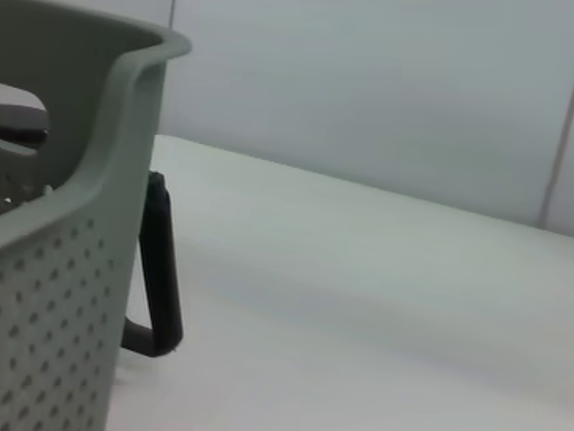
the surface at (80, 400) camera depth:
0.330 meters.
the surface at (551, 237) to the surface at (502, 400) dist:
0.328 meters.
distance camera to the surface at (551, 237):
0.837 meters.
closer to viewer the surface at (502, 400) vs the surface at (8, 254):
The surface at (8, 254).
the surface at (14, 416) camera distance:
0.282 meters.
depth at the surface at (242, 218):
0.752 meters.
